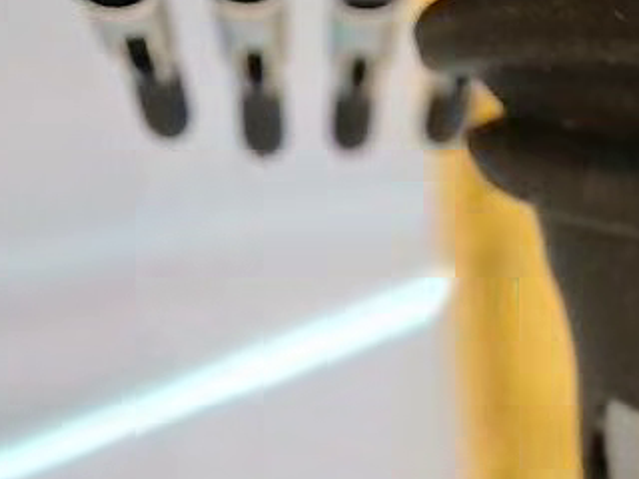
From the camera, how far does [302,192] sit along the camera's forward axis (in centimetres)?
76.9

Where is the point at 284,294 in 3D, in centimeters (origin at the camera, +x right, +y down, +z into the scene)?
(-4.5, 7.0, 76.3)

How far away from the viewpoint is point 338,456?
84.0 cm

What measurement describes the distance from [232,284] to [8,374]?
259 millimetres

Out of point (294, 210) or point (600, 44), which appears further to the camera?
point (294, 210)

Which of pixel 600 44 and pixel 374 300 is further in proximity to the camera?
pixel 374 300

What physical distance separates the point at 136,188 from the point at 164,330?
0.16 metres

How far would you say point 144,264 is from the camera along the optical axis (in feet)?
2.13

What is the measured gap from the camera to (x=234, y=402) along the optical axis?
73.2 cm

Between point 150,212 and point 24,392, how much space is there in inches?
8.77

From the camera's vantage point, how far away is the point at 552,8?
7.3 cm

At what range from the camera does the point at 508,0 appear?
0.08m

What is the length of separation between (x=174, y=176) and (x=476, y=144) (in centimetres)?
59.2

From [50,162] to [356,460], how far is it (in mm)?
576

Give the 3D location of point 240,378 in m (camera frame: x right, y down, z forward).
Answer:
(-0.098, 0.172, 0.736)

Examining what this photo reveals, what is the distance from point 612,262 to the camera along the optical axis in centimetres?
9.4

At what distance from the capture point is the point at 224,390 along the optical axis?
723 mm

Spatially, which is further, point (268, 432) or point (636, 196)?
point (268, 432)

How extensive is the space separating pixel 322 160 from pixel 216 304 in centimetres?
23.1

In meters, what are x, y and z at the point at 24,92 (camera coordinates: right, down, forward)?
(-0.280, -0.139, 0.564)

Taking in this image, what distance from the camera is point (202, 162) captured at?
0.68 m
